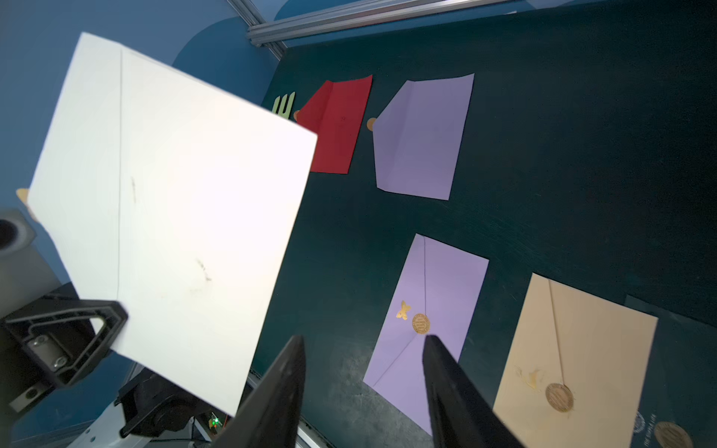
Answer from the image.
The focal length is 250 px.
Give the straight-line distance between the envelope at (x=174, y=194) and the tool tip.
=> ~14.8 cm
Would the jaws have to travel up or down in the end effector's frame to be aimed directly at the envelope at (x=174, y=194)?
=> up
